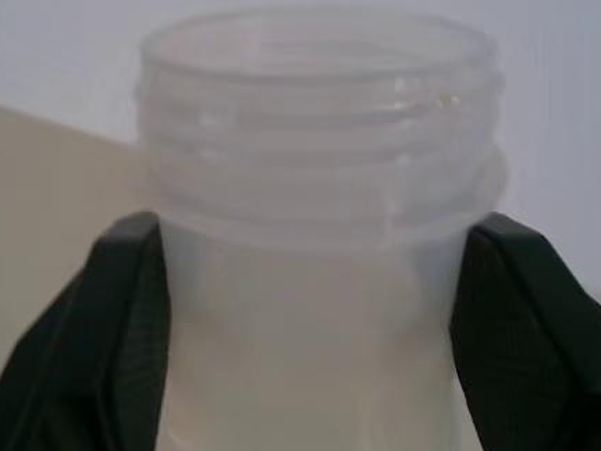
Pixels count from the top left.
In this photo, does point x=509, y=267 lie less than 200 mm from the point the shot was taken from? yes
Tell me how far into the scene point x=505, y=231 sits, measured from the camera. 78 mm from the camera.
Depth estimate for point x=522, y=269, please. Its depth is about 73 mm.
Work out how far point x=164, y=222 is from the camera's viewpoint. Around 77 mm.
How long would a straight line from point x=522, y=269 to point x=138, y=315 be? That's roughly 49 mm.
